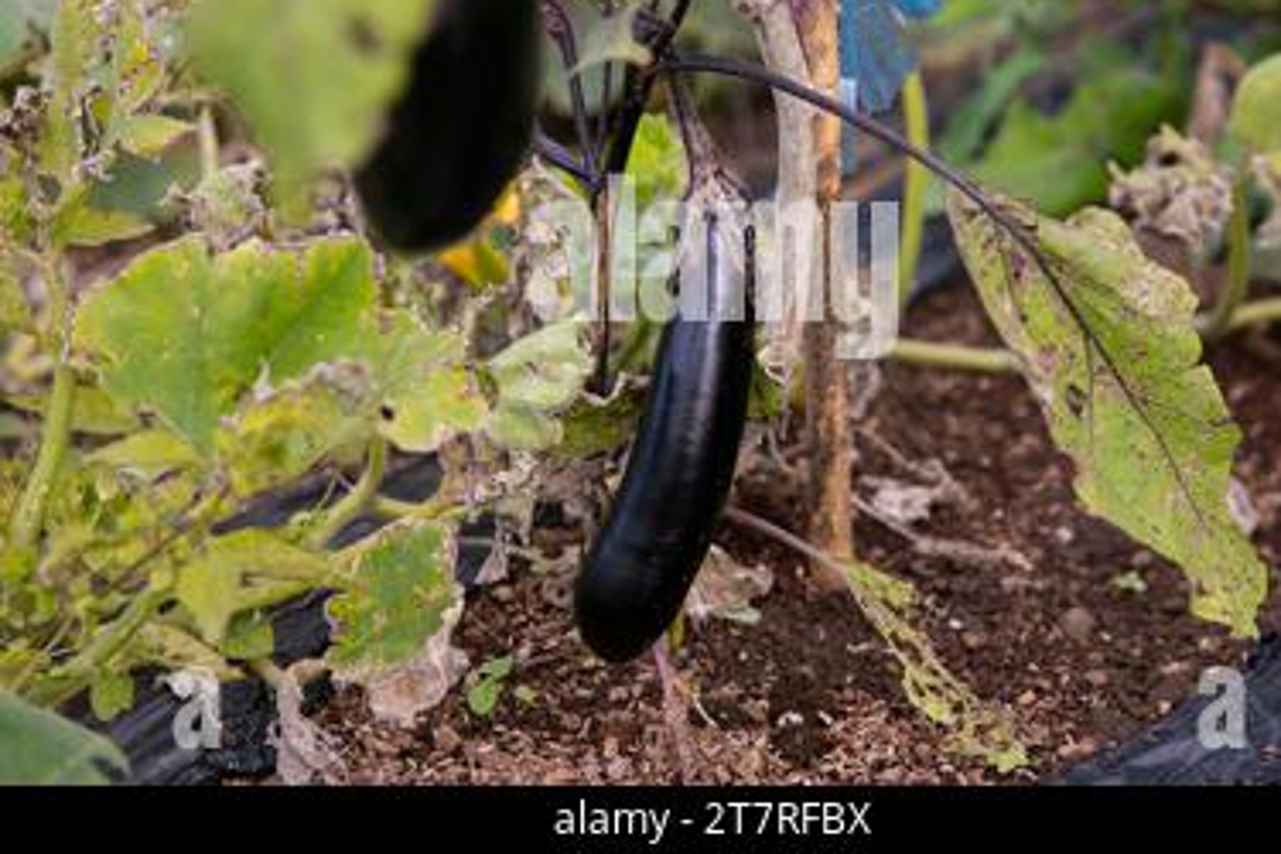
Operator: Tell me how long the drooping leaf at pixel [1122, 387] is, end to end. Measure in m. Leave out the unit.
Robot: 0.195
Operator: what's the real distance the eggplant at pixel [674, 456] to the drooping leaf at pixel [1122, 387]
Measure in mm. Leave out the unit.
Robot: 197
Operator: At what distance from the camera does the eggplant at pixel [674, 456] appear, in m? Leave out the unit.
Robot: 1.294
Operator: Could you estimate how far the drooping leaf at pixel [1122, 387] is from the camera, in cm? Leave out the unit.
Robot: 137.7
